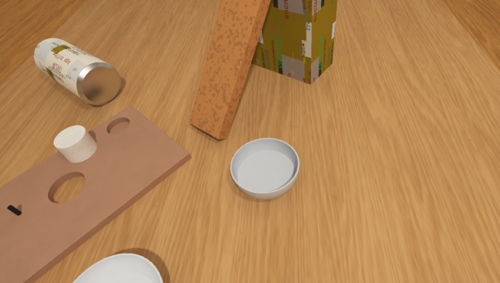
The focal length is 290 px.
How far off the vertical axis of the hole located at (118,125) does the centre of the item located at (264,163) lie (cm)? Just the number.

17.9

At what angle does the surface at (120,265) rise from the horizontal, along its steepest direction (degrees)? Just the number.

61

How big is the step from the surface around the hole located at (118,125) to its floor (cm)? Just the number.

0.7

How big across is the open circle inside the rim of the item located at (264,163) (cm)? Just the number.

5.6

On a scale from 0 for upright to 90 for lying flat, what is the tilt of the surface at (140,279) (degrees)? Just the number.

90

